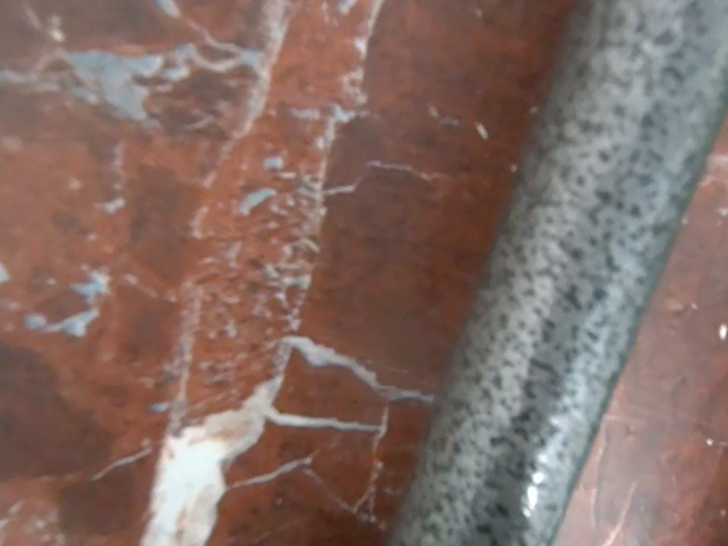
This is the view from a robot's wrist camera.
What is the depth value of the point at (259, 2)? 3.1 inches, roughly.
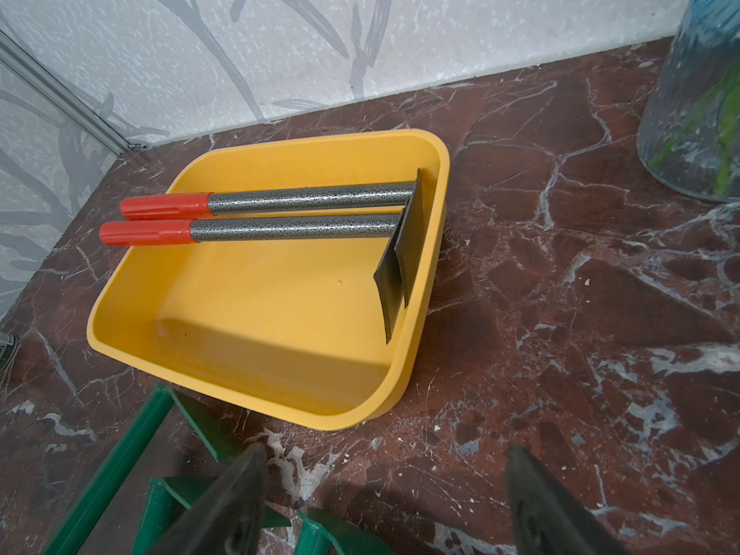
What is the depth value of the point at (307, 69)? 19.5 inches, roughly.
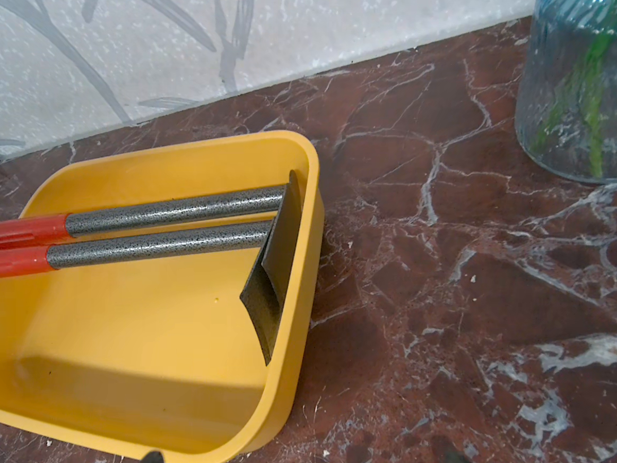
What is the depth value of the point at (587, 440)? 8.0 inches, roughly.
